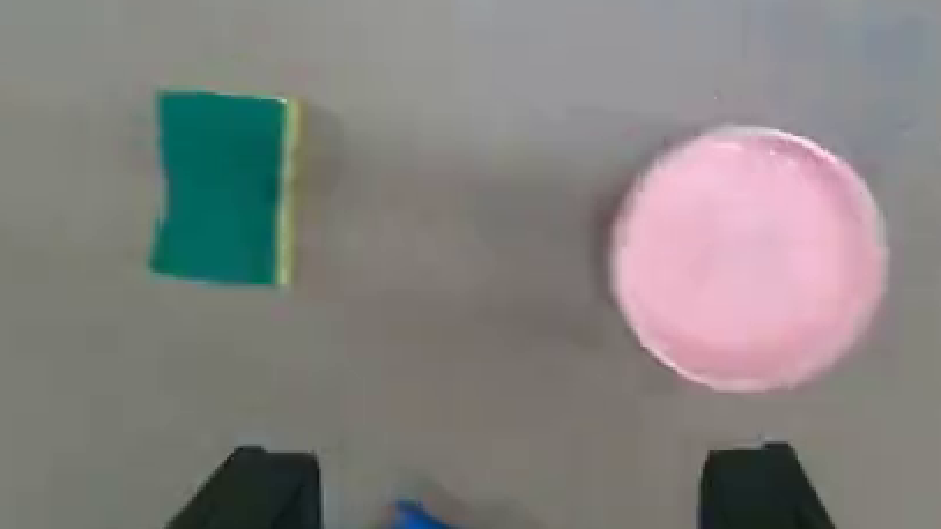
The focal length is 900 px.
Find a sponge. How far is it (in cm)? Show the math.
Position in the image: (230, 148)
Endpoints: (220, 283), (229, 96)
Apparent size = sqrt((229 - 220)**2 + (283 - 96)**2) = 187 px
Physical size ~ 10.0 cm
Depth = focal length * physical size / apparent size = 900 * 10.0 / 187 = 48.1 cm
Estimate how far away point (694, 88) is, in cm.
48.9
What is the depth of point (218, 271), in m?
0.477
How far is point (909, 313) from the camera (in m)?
0.509
